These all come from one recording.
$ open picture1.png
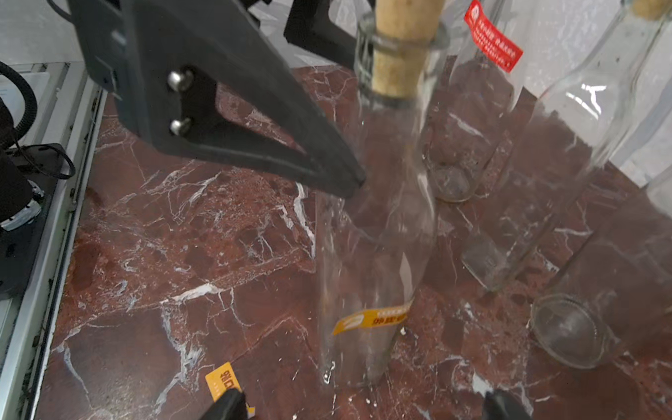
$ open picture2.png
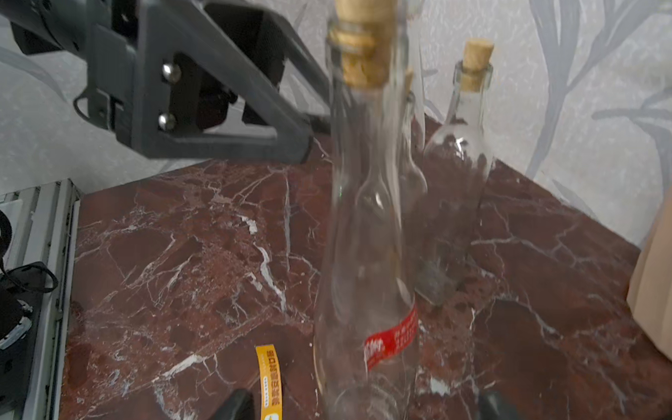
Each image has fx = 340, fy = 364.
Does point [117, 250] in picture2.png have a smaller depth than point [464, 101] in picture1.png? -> no
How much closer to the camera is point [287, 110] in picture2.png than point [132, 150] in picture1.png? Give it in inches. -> 12.1 inches
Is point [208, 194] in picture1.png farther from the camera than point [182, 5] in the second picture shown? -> yes
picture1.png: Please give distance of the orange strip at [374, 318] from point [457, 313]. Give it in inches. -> 7.0 inches
